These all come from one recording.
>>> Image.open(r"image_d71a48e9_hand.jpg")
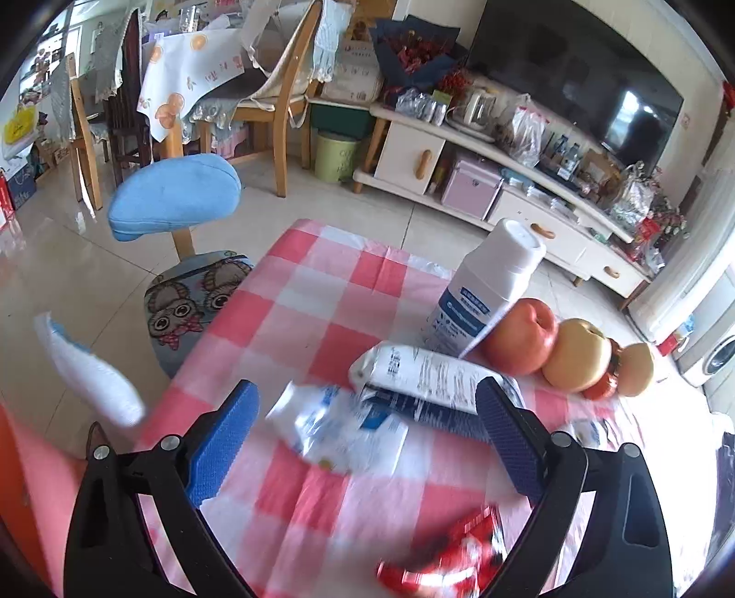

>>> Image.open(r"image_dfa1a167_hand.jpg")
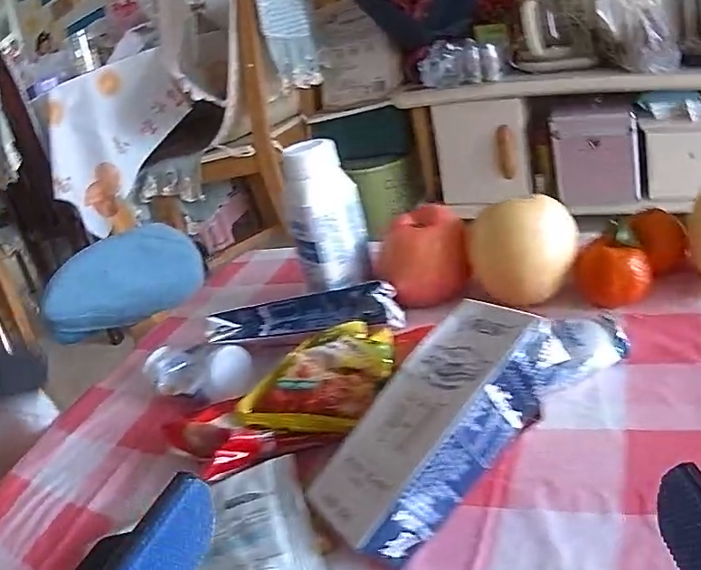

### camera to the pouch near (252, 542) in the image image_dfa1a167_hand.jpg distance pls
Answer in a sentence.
Looking through the camera, the pouch near (252, 542) in the image image_dfa1a167_hand.jpg is about 230 mm away.

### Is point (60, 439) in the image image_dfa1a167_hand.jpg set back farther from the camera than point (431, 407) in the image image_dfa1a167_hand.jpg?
Yes

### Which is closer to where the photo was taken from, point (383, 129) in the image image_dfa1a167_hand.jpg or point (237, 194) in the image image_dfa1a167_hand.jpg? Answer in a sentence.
Measured from the camera, the closer of point (383, 129) in the image image_dfa1a167_hand.jpg and point (237, 194) in the image image_dfa1a167_hand.jpg is point (383, 129) in the image image_dfa1a167_hand.jpg.

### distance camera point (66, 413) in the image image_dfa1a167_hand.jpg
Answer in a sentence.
The camera's distance to point (66, 413) in the image image_dfa1a167_hand.jpg comes out to 420 mm.

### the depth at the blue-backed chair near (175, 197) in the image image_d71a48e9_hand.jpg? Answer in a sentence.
Along the camera's viewing axis, the blue-backed chair near (175, 197) in the image image_d71a48e9_hand.jpg is 372 mm out.

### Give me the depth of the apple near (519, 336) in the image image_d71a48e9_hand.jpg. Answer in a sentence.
The apple near (519, 336) in the image image_d71a48e9_hand.jpg appears at a camera distance of 223 mm.

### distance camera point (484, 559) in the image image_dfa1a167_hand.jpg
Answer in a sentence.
Point (484, 559) in the image image_dfa1a167_hand.jpg sits 215 mm from the camera.

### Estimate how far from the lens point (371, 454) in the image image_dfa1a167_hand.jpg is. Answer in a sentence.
From where the picture was taken, point (371, 454) in the image image_dfa1a167_hand.jpg is about 238 mm away.

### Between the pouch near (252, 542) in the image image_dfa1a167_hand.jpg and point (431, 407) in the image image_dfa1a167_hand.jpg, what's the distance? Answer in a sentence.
The straight-line distance between the pouch near (252, 542) in the image image_dfa1a167_hand.jpg and point (431, 407) in the image image_dfa1a167_hand.jpg is 102 mm.

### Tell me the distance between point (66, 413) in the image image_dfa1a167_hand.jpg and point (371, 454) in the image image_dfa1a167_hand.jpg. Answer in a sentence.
Measured in 3D, the distance from point (66, 413) in the image image_dfa1a167_hand.jpg to point (371, 454) in the image image_dfa1a167_hand.jpg is 314 mm.

